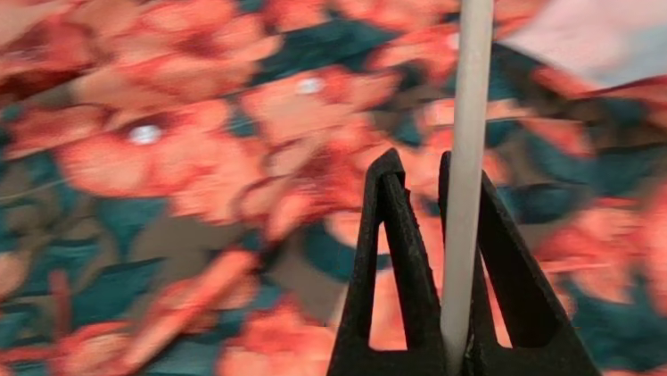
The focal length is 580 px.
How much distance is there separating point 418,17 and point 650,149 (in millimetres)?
166

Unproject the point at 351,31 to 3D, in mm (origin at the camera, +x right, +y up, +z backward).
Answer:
(13, 104, -383)

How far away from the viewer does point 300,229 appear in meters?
0.334

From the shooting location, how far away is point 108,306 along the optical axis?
33.0cm

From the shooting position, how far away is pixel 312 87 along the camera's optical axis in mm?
372

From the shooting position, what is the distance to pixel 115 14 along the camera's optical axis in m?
0.402

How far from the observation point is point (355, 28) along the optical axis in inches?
15.09

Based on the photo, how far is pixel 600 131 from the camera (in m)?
0.333

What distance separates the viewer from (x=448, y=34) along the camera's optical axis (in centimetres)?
37.2

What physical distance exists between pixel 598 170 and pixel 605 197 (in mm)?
19

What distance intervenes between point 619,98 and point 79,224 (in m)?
0.320

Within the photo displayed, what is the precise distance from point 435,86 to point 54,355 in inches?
10.47

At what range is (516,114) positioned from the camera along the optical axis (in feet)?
1.125

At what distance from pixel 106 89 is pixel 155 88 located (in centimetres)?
2.9

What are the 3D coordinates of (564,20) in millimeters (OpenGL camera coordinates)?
(152, 110, -365)

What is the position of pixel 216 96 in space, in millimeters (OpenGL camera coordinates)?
(-75, 60, -383)

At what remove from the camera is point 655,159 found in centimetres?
31.5

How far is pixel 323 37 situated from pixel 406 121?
0.262ft
